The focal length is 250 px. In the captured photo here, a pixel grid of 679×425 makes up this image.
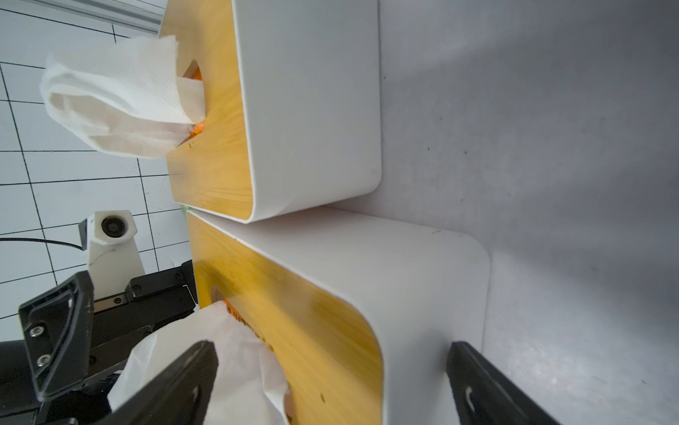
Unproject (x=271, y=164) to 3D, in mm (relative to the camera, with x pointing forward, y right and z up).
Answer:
(107, -30, 19)

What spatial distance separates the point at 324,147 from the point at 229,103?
4.8 cm

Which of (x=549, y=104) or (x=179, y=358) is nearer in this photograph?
(x=179, y=358)

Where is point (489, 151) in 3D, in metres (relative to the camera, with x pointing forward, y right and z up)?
(0.122, 0.073, 0.027)

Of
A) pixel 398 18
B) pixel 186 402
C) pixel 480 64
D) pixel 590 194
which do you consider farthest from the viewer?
pixel 398 18

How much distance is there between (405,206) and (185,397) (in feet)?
0.450

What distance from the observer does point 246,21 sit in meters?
0.094

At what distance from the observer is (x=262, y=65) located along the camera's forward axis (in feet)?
0.330

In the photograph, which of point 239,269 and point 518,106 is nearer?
point 518,106

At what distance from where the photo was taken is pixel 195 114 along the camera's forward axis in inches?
4.89

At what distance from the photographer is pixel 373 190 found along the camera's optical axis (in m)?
0.169

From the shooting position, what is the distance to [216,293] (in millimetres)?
183

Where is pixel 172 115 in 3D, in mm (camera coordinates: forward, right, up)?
(118, -83, 44)

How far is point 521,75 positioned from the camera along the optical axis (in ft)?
0.358

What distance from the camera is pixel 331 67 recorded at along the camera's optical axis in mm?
129

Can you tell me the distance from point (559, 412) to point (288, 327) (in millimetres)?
130

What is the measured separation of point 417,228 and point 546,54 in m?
0.091

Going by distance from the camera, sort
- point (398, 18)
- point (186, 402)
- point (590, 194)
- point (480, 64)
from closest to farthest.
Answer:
point (186, 402)
point (590, 194)
point (480, 64)
point (398, 18)

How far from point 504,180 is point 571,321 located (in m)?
0.063

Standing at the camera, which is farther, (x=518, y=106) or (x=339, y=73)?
(x=339, y=73)

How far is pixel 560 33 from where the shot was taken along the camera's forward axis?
0.325ft

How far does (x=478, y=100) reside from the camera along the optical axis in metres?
0.122

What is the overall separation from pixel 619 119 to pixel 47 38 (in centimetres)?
78.0
